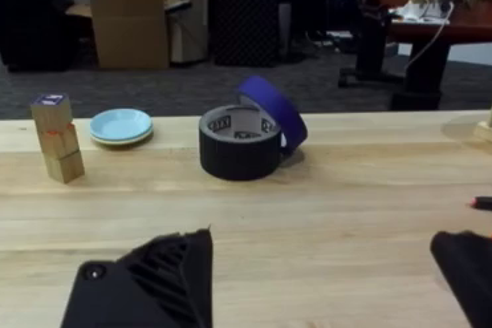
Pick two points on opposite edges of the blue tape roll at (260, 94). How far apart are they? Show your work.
Real size: about 9.1 cm
Edge pixels: (247, 79), (300, 143)
Size in pixels = sqrt((300 - 247)^2 + (143 - 79)^2) = 83 px
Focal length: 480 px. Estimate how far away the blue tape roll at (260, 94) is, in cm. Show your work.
Depth = focal length * real size / size in pixels = 480 * 9.1 / 83 = 52.6 cm
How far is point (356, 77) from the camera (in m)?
2.933
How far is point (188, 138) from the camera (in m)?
0.612
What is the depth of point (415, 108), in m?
1.514
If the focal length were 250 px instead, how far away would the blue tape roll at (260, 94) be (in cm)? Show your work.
Depth = focal length * real size / size in pixels = 250 * 9.1 / 83 = 27.4 cm
